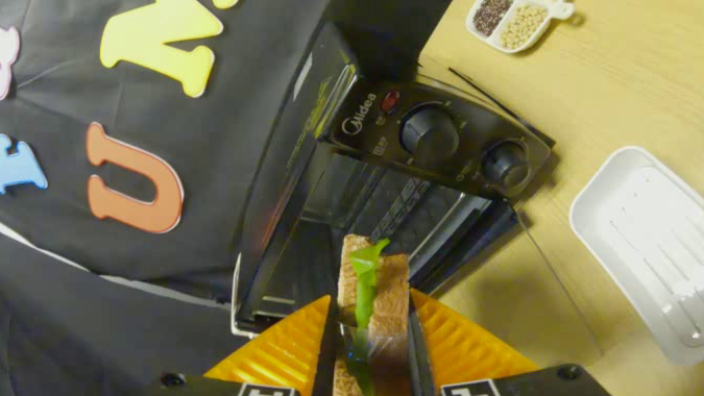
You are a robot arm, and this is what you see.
Seen from the camera, pixel (197, 194) lies at a depth of 73.1 cm.
In terms of distance to the camera, between pixel (603, 110) and pixel (348, 281) the larger belongs to pixel (603, 110).
In this image, the depth of pixel (159, 363) is roughly 78.5 cm.
Measured from the camera, pixel (233, 79) is 58.1 cm away.
When pixel (129, 109) and pixel (219, 220) are compared by distance to the camera, the closer is pixel (129, 109).
